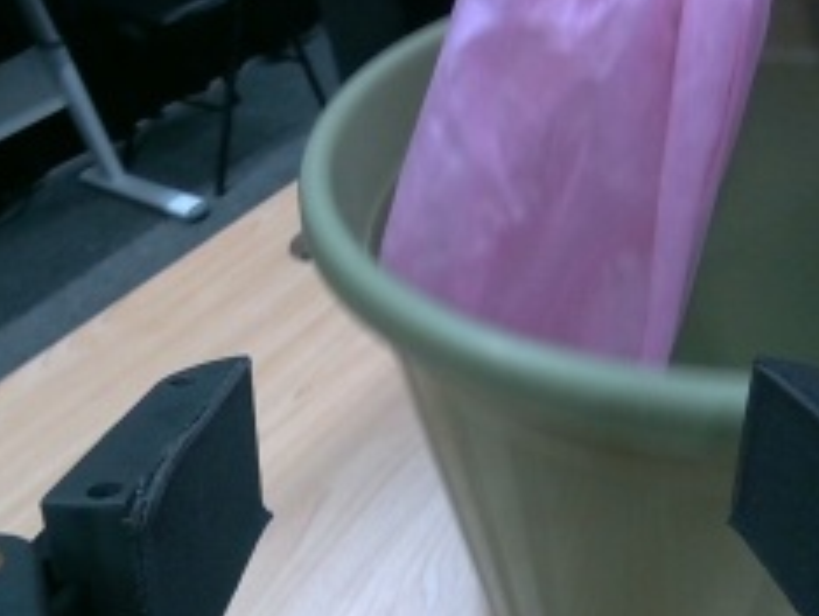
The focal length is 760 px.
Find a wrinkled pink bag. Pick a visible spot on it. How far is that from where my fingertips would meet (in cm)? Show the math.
Where the fingertips would meet: at (505, 450), depth: about 11.4 cm
Wrinkled pink bag: at (579, 127), depth: about 19.3 cm
Ahead = object depth - fingertip depth = 19.3 - 11.4 = 7.9 cm
Right of the fingertips: about 2.6 cm
Down from the fingertips: about -7.7 cm
Straight-line distance = sqrt(ahead^2 + right^2 + down^2) = sqrt(7.9^2 + 2.6^2 + (-7.7)^2) = 11.3 cm
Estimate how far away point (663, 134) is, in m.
0.191
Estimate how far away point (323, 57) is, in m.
2.362
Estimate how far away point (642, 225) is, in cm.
19.7
